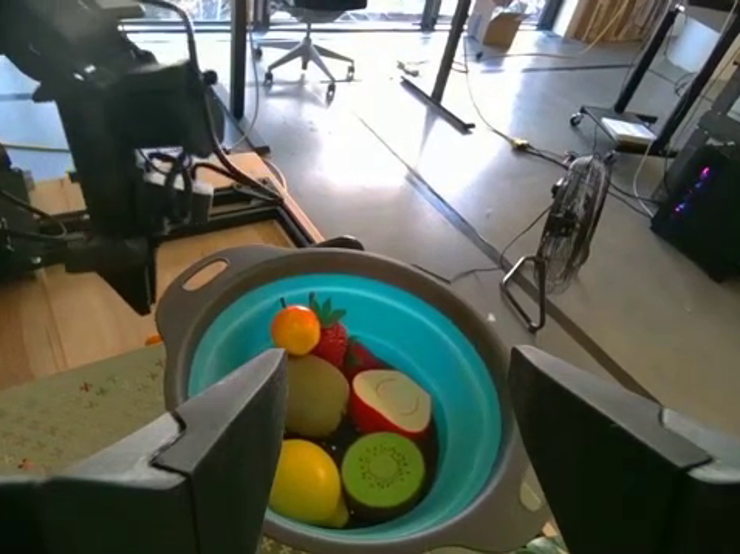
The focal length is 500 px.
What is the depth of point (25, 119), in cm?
234.6
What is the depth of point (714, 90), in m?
2.880
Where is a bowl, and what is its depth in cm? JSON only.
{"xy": [420, 327], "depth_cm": 35.3}
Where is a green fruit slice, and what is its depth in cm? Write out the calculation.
Position in the image: (383, 471)
Edge pixels: (343, 459), (421, 484)
Span in pixels = √((421 − 343)² + (484 − 459)²) = 82 px
Real span ≈ 4.5 cm
Distance = focal length × real span ÷ span in pixels = 500 × 4.5 ÷ 82 = 27.4 cm
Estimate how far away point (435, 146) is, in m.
2.911
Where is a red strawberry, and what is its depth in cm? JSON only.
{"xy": [330, 348], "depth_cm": 32.7}
